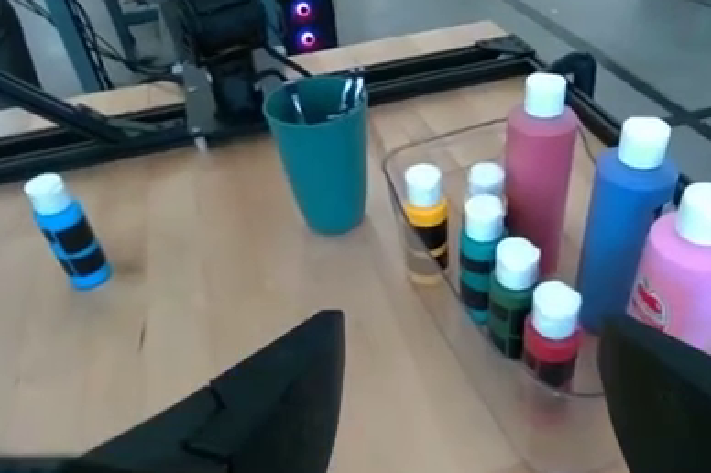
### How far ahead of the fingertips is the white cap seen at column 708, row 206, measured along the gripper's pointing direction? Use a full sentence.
Counting only the direction the gripper points, the white cap seen at column 708, row 206 is ahead of the jaw tips by 18.7 centimeters.

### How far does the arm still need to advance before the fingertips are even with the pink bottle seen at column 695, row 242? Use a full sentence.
The remaining forward travel before the fingers are even with the pink bottle seen at column 695, row 242 is 19.0 centimeters.

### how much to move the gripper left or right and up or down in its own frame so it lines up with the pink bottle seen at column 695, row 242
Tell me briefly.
Shift 13.0 centimeters right and 5.5 centimeters down.

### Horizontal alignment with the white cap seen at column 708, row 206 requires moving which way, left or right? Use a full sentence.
To line up with the white cap seen at column 708, row 206, the gripper must shift right.

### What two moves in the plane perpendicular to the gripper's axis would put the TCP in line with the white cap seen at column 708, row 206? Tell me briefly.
Move the gripper 13.2 centimeters right and 3.4 centimeters down.

